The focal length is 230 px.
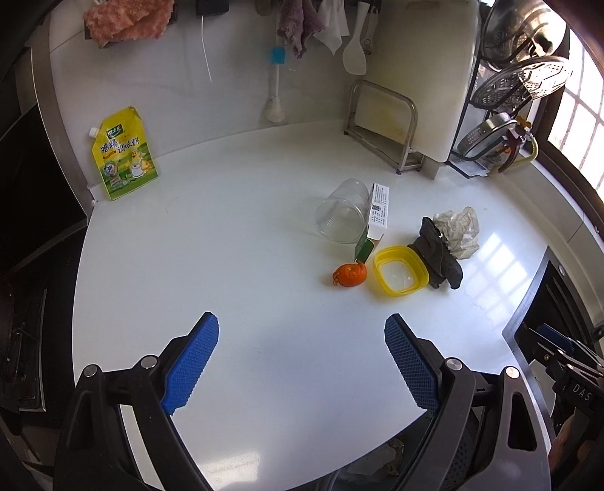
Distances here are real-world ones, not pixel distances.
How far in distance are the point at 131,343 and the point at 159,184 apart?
0.328 meters

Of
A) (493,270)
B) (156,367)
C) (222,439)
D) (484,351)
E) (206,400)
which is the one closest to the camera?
(156,367)

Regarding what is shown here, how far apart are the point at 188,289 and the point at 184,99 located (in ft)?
1.237

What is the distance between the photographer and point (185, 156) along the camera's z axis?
431 mm

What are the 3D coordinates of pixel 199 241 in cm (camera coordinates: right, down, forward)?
(-14.8, -1.5, 31.1)

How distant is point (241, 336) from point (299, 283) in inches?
3.69

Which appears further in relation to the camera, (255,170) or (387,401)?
(255,170)

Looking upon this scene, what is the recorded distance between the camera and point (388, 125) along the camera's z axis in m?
0.429

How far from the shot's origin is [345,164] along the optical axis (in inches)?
18.13

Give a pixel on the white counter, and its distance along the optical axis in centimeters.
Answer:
(234,264), 29.1 centimeters

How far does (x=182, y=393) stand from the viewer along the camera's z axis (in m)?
0.067

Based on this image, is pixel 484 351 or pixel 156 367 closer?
pixel 156 367

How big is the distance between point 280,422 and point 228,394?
59 millimetres

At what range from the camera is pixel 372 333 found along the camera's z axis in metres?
0.242

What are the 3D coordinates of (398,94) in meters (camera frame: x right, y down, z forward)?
(0.193, -0.318, 0.355)

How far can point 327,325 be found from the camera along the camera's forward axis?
0.809ft

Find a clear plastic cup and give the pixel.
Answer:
(342, 216)

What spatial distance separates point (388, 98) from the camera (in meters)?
0.390

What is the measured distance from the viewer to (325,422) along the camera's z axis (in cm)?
18.0
